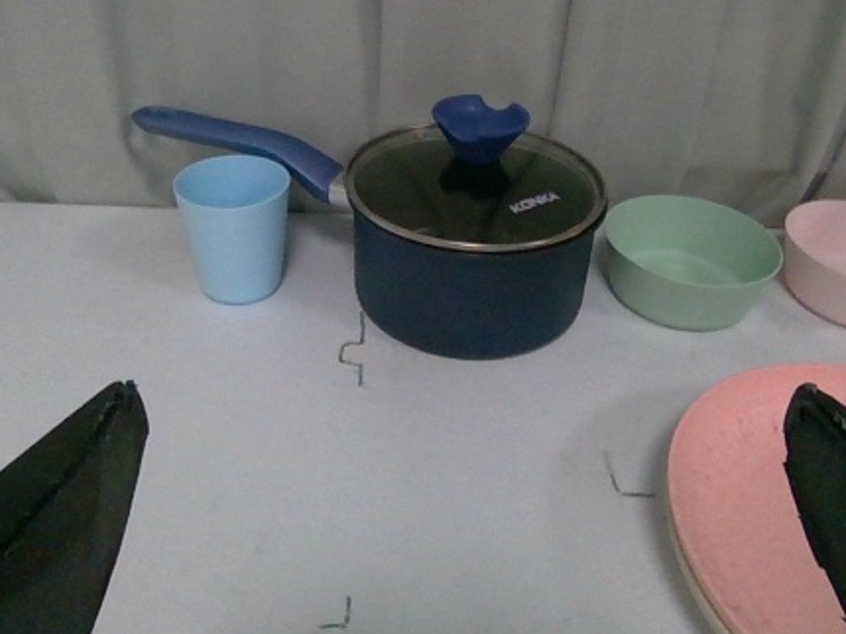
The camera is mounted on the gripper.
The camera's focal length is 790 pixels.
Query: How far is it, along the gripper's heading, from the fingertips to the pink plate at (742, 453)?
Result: Around 220 millimeters
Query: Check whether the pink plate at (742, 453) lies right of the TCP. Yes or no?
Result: Yes
